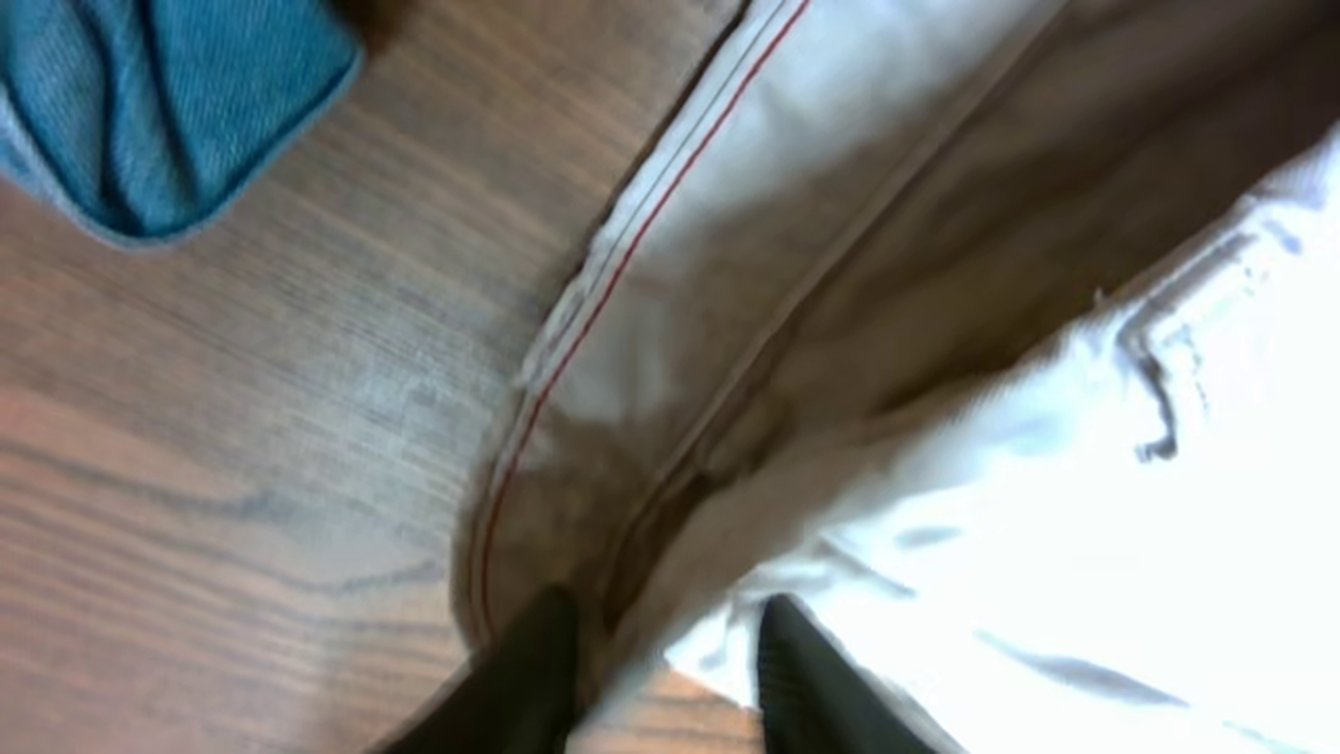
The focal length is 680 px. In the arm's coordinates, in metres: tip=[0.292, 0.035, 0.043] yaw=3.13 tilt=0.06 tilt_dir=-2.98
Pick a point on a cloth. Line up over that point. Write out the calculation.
Cloth: pixel (160, 91)
Going straight down, the gripper lands at: (654, 437)
Gap right in the picture ≈ -0.065 m
Gap up in the picture ≈ 0.066 m
Picture right, in the arm's axes = (cos(yaw), sin(yaw)) = (cos(3.13), sin(3.13)) = (-1.000, 0.012)
Picture up, in the arm's axes = (-sin(yaw), cos(yaw)) = (-0.012, -1.000)
Move = gap right * picture right + gap up * picture up = -0.065 * (-1.000, 0.012) + 0.066 * (-0.012, -1.000) = (0.064, -0.067) m
Goal = tip + move = (0.292, 0.035) + (0.064, -0.067) = (0.356, -0.032) m
Distance to move = sqrt(0.064^2 + (-0.067)^2) = 0.093 m
Already lined up (within 0.02 m)? 0.093 >= 0.02, so no
